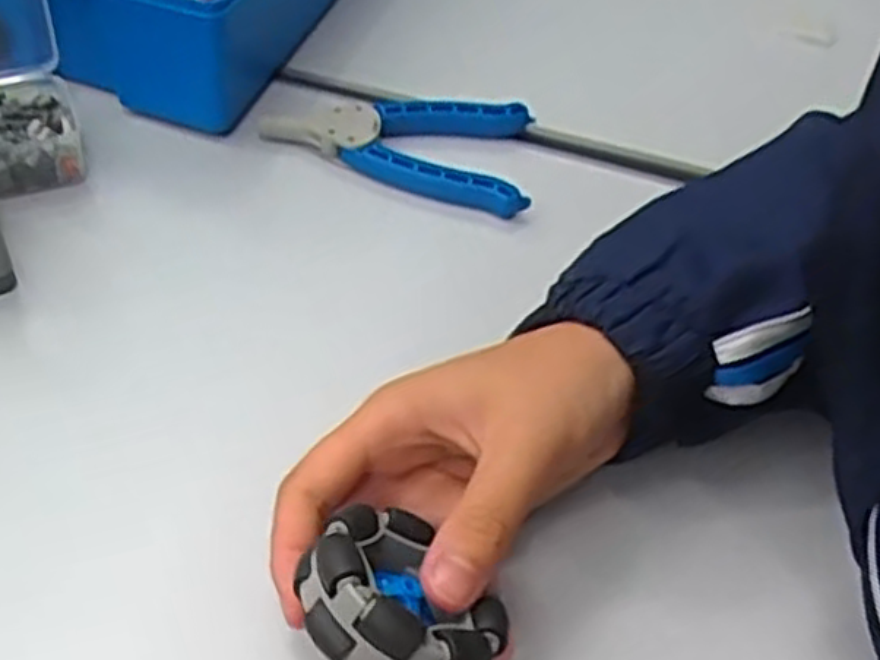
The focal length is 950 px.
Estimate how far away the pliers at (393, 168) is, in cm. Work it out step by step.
Edges: (261, 123), (525, 132)
True span across the line of sight ≈ 12.9 cm
Span in pixels = √((525 - 261)² + (132 - 123)²) = 264 px
Distance from the camera = focal length · true span / span in pixels = 950 · 12.9 / 264 = 46.4 cm
